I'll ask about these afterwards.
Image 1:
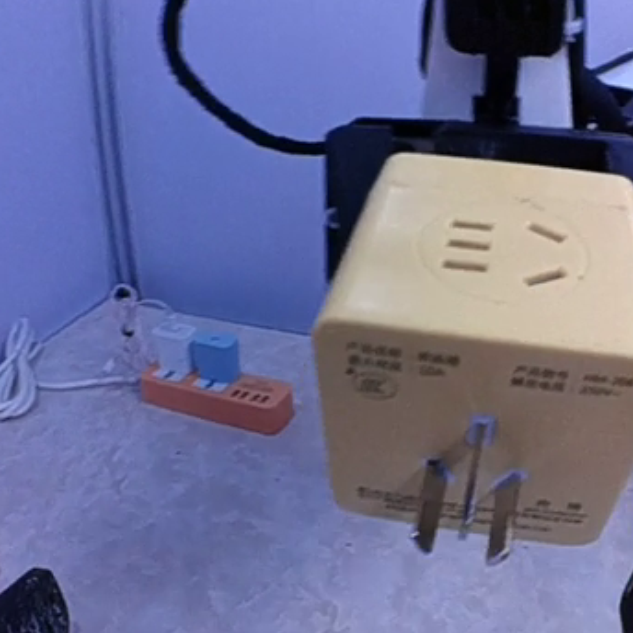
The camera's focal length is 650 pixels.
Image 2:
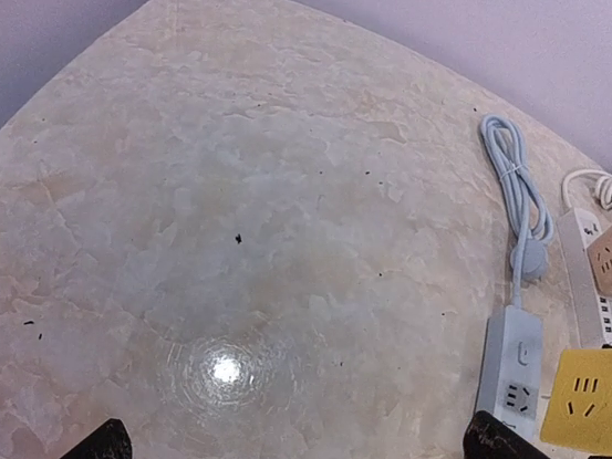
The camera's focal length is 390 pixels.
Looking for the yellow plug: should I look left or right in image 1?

right

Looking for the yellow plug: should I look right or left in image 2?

right

